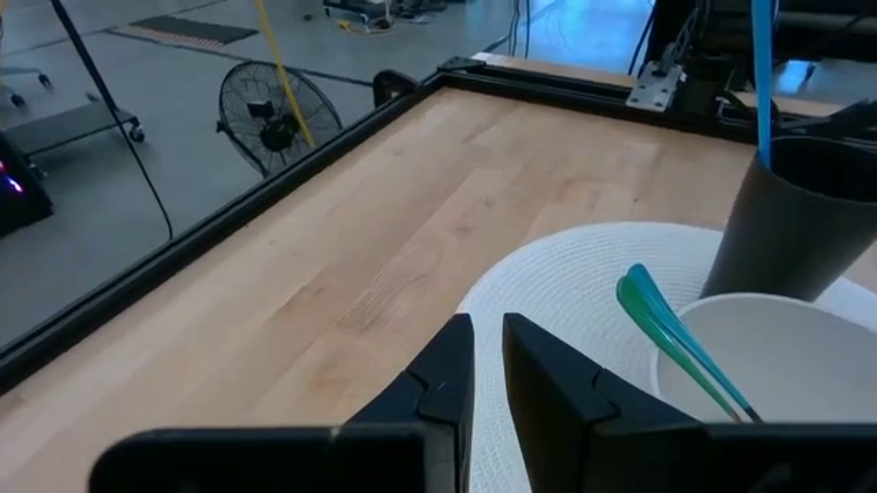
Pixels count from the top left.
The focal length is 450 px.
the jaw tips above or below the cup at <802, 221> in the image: Below.
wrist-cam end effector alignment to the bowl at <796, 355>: Right by 7.7 inches, then down by 3.5 inches.
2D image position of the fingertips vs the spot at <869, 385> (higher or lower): Higher.
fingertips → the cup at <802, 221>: 9.2 inches.
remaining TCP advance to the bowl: 4.8 inches.
